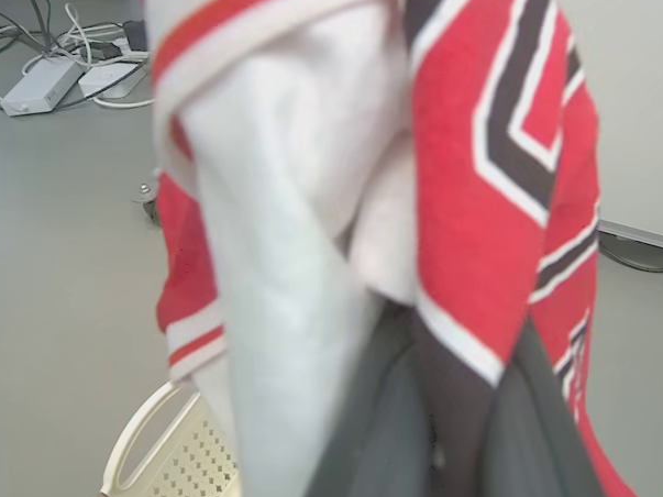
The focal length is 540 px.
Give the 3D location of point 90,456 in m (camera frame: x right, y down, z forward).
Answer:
(-0.249, 0.219, 0.649)

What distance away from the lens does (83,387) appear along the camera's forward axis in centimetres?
71.2

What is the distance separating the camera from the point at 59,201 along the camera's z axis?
973 mm

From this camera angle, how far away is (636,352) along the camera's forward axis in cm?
61.4

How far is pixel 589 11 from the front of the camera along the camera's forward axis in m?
0.50

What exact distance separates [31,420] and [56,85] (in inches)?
30.44

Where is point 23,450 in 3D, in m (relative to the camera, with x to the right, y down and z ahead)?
(-0.324, 0.215, 0.669)

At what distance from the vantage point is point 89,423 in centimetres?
67.7

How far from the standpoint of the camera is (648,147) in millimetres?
562

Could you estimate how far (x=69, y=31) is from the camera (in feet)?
4.56

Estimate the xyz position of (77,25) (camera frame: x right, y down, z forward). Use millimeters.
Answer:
(-596, -532, 1387)

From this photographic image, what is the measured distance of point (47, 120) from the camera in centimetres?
116.9

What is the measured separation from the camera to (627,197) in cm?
62.2
